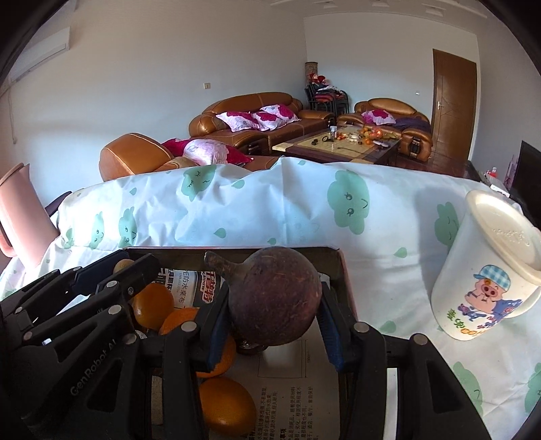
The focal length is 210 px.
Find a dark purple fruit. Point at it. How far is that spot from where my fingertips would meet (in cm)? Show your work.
Where the fingertips would meet: pixel (274, 290), depth ≈ 12.9 cm
Dark purple fruit: pixel (275, 289), depth ≈ 8.4 cm
Ahead = object depth - fingertip depth = 8.4 - 12.9 = -4.5 cm
Right of the fingertips ≈ 0.0 cm
Down from the fingertips ≈ -1.3 cm
Total distance = √(ahead² + right² + down²) = √((-4.5)² + 0.0² + (-1.3)²) = 4.7 cm
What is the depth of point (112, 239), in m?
0.245
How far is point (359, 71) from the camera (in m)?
2.814
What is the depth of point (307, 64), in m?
3.253
